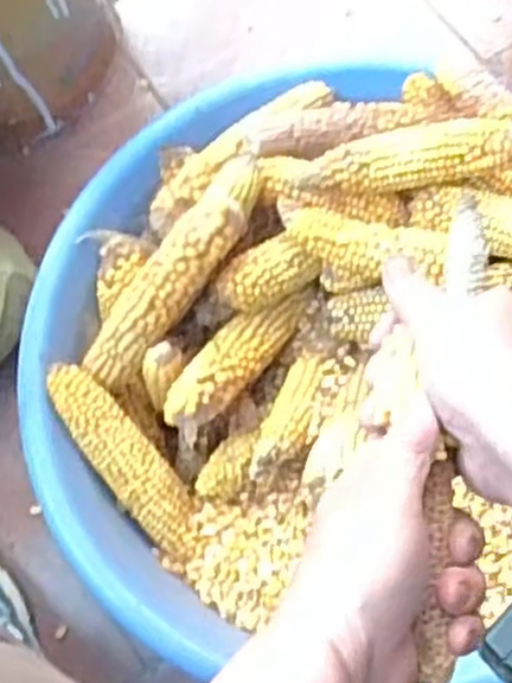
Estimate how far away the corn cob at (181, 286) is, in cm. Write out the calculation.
Edges: (256, 165), (93, 377)
Actual size: about 19.0 cm
Size in pixels = sqrt((256 - 93)^2 + (377 - 165)^2) = 267 px
Focal length: about 870 px
Depth = focal length * actual size / size in pixels = 870 * 19.0 / 267 = 61.9 cm
